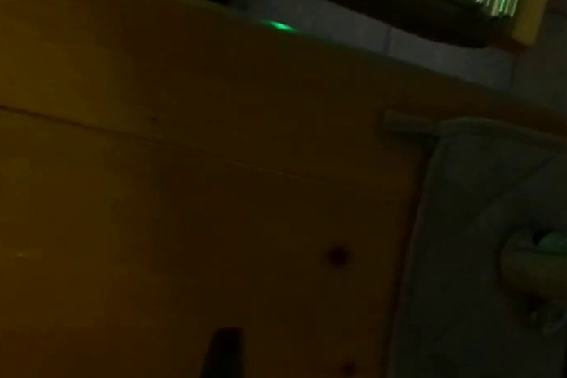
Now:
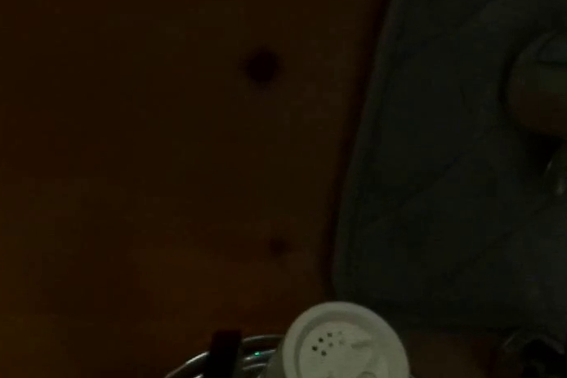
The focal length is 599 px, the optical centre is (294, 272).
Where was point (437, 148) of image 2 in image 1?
[455, 304]
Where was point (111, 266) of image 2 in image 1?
out of view
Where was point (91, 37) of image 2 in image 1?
[241, 244]
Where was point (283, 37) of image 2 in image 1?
[350, 239]
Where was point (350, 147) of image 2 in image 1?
[396, 304]
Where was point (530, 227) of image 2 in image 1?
[533, 360]
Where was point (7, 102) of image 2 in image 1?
[194, 280]
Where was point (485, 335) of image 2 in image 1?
out of view
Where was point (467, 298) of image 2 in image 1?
out of view
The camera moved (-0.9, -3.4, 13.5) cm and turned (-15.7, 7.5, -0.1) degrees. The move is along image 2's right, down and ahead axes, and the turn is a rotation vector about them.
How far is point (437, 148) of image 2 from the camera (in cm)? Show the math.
Same point in image 1: (455, 304)
Lens distortion: small
Corrected for the turn = (455, 304) rotated by (15.7, -7.5, 0.1) degrees = (376, 139)
Shift in x = 376 − 437 = -61 px
Pixels from centre = 376 − 294 = 82 px
Depth = (focal length × move right − pixels from centre × move ahead) ÷ shift = (599 × (-0.9) − 82 × 13.5) ÷ (-61) = (-539.1 − 1107) ÷ (-61) = -1646.1 ÷ (-61) = 27.0 cm
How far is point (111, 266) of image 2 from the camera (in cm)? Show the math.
Same point in image 1: out of view, so can't triangulate
Depth by eye ≈ 24.1 cm
